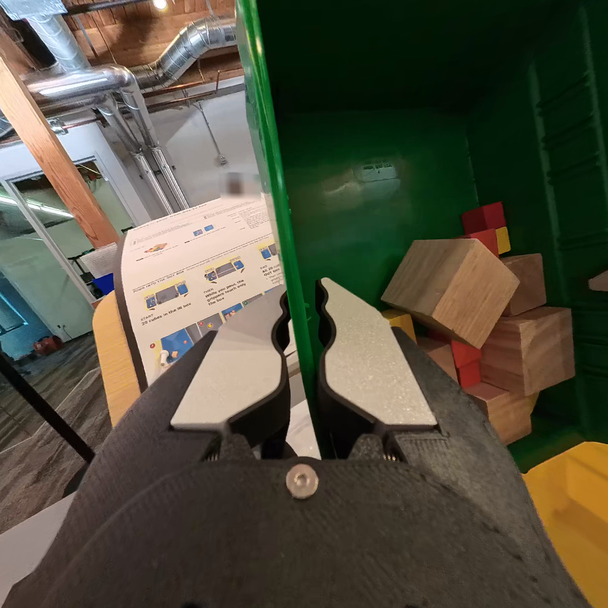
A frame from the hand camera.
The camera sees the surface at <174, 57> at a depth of 8.4 feet.
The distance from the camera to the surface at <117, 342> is 1.1 feet.
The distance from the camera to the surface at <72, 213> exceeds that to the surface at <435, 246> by 6.2 feet.
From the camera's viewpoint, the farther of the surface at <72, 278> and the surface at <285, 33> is the surface at <72, 278>.
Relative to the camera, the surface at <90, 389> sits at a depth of 9.6 feet.
